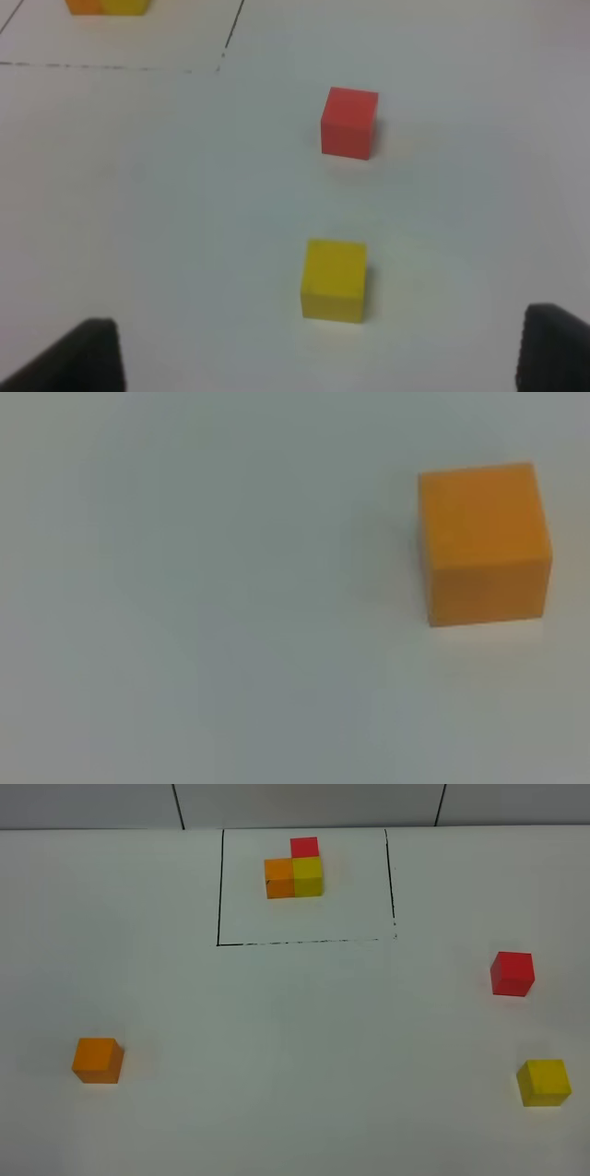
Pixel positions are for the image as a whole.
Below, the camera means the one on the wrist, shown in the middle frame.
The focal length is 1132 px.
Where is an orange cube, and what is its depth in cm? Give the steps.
Position in the image: (484, 542)
Opposite edges: (478, 466), (492, 622)
Apparent size = sqrt((492 - 478)**2 + (622 - 466)**2) = 157 px
Physical size ~ 5.3 cm
Depth = focal length * physical size / apparent size = 1132 * 5.3 / 157 = 38.2 cm
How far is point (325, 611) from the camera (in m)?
0.39
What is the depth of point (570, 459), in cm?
42.4
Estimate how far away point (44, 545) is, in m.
0.42
